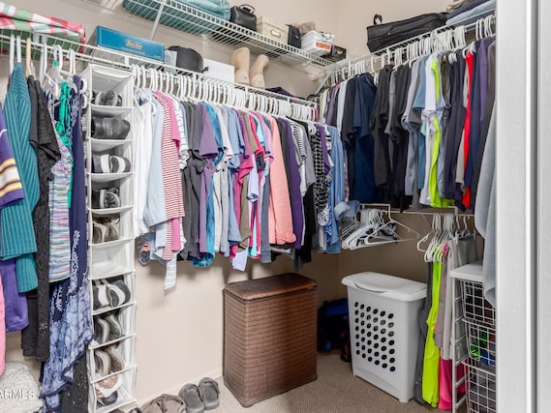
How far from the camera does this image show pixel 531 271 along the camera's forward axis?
36 cm

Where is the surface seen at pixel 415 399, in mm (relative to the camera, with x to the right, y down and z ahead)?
(790, 1090, 1968)

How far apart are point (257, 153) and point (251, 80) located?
0.67 meters

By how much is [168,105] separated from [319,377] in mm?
1825

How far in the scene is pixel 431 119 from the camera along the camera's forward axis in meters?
1.81

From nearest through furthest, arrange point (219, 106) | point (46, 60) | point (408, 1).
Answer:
point (46, 60)
point (219, 106)
point (408, 1)

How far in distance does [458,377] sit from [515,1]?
6.46 ft

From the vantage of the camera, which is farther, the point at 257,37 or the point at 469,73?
the point at 257,37

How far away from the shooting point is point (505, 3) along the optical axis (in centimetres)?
38

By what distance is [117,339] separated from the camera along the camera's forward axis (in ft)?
5.05

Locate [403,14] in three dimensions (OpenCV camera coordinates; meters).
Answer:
(0.90, -1.35, 2.46)

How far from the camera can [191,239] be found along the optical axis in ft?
5.52

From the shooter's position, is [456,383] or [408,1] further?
[408,1]

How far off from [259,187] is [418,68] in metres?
1.08

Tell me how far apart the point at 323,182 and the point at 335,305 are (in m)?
1.08

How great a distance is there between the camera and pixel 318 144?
2.12m

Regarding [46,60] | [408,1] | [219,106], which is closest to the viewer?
[46,60]

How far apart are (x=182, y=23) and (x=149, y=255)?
133cm

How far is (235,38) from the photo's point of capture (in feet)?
7.21

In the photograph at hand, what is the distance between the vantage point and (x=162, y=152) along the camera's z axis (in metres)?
1.59

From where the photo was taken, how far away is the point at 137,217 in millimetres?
1558

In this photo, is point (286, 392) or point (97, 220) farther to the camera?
point (286, 392)

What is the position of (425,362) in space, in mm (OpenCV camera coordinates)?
(813, 844, 1893)
